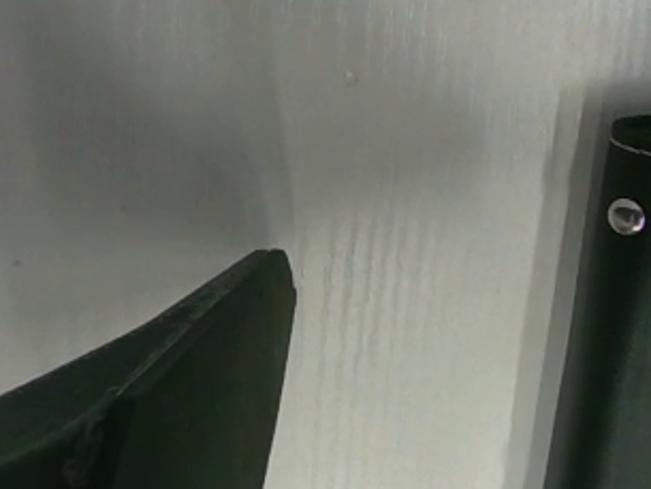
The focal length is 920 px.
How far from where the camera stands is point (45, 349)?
0.158 meters

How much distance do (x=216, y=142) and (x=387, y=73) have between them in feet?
0.097

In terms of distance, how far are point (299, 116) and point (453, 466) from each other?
0.082 meters

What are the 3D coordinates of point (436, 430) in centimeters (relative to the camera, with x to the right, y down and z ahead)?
(2.3, 3.6, 18.6)

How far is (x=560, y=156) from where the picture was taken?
16.7 cm

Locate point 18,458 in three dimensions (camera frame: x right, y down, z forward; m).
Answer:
(-0.023, 0.016, 0.077)

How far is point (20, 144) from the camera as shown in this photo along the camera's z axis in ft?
0.469

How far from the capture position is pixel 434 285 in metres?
0.172

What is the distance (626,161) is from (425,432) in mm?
67

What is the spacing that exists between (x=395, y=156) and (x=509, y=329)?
4.5 centimetres

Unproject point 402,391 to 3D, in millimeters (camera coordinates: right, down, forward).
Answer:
(15, 28, 180)

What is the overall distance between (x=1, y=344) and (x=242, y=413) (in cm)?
5.1

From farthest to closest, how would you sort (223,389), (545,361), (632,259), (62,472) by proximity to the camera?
(545,361)
(632,259)
(223,389)
(62,472)

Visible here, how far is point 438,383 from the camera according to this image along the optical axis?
0.594ft

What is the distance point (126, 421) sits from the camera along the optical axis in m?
0.088

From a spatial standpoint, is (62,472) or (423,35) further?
(423,35)

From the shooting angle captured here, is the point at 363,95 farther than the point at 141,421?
Yes

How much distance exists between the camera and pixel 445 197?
0.164 m

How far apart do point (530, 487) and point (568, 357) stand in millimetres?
34

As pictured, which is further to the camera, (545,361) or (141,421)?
(545,361)

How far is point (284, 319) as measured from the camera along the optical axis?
5.76 inches

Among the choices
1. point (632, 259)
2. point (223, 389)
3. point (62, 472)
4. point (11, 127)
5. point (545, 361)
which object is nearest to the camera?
point (62, 472)

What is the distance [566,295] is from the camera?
0.181 metres
